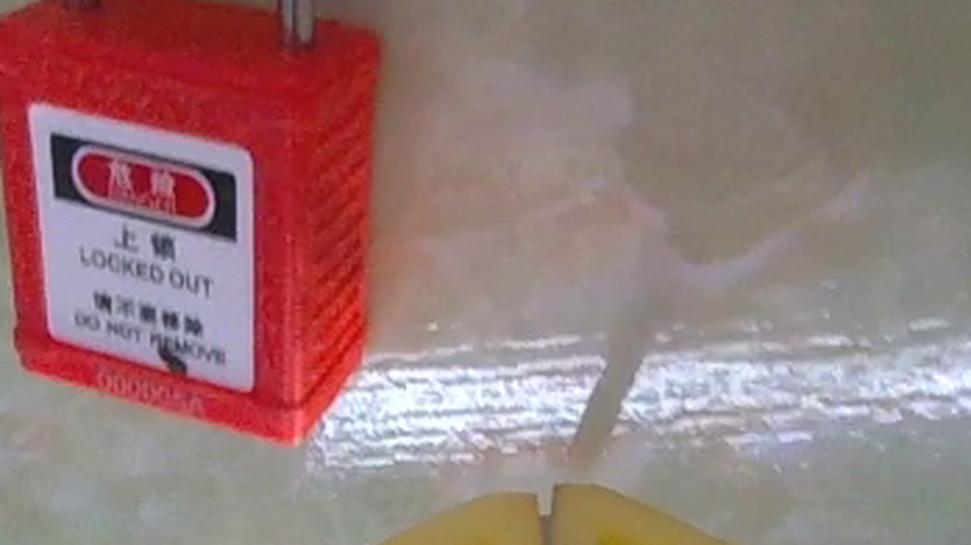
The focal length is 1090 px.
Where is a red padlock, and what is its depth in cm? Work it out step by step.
Position in the image: (187, 140)
Edge pixels: (13, 13), (369, 31)
Apparent size = sqrt((369 - 13)**2 + (31 - 13)**2) = 356 px
Physical size ~ 3.9 cm
Depth = focal length * physical size / apparent size = 1090 * 3.9 / 356 = 11.9 cm
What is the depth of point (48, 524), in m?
0.172
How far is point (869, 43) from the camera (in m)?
0.110
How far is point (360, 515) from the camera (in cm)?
15.2
